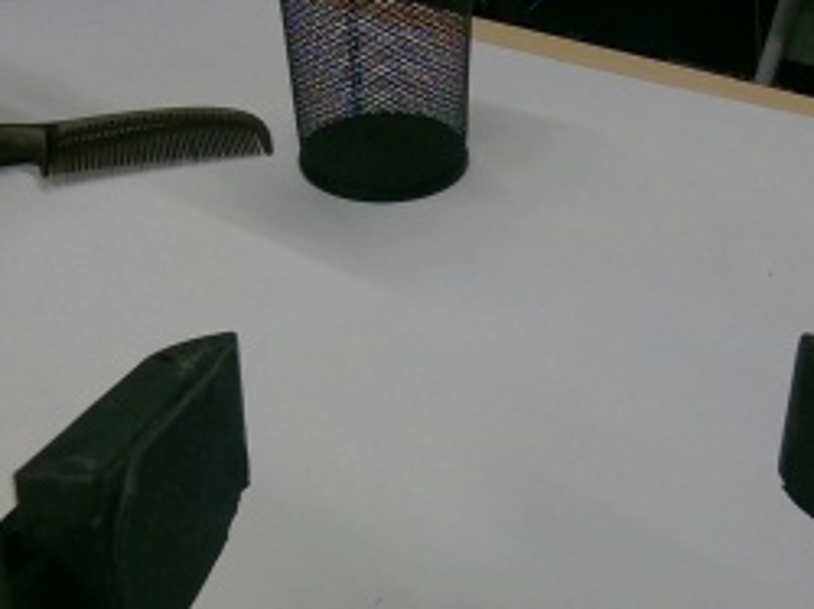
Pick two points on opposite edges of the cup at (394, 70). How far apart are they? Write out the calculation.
True span ≈ 7.4 cm
Edges: (291, 70), (467, 70)
Span in the image = 467 − 291 = 176 px
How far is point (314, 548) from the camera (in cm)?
19.1
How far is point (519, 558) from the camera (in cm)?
19.0
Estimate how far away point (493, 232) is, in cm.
30.6
